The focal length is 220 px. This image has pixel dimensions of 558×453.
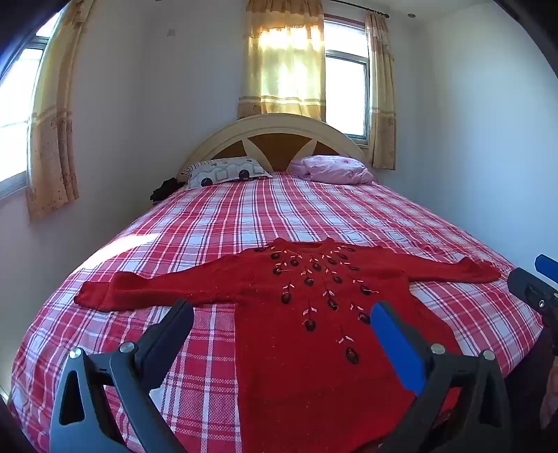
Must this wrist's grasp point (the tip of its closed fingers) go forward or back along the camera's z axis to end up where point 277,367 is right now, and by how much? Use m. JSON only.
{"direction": "forward", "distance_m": 0.117}

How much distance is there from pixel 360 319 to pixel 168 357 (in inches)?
12.63

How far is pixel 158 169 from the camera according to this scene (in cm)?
170.2

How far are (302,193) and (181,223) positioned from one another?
651 mm

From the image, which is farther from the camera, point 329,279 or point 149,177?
point 149,177

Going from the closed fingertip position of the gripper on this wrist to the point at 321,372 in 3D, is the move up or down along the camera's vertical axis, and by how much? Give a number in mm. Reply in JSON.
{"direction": "down", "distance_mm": 138}

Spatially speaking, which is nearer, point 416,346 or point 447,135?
point 416,346

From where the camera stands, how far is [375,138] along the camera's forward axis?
5.456 feet

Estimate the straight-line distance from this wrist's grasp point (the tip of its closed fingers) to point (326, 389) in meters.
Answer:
0.182

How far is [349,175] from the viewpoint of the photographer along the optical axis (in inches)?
56.37

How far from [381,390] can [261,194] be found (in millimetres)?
987

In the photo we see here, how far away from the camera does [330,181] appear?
54.55 inches

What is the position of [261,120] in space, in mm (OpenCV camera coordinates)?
(-161, -1000, 1600)

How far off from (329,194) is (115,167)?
167.2cm

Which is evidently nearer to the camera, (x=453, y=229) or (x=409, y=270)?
(x=409, y=270)

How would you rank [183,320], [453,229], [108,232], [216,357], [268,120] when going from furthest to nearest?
[268,120]
[108,232]
[453,229]
[216,357]
[183,320]

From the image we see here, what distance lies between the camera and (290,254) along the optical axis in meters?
0.518

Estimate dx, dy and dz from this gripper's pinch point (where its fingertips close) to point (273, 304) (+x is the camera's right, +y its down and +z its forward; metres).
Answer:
(-0.012, 0.078, 0.233)

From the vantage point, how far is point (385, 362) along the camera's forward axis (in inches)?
9.40

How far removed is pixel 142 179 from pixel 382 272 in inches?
83.46

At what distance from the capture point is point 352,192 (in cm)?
119.5

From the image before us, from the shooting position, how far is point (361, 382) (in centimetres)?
21.7

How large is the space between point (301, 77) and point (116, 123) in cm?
163.9

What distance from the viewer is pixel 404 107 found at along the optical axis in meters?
1.596

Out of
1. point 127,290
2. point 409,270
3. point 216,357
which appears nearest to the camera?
point 216,357

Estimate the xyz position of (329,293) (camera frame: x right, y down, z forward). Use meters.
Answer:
(0.092, 0.102, 0.390)

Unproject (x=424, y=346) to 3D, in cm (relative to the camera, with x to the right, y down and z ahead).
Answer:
(5.7, 4.2, 6.3)
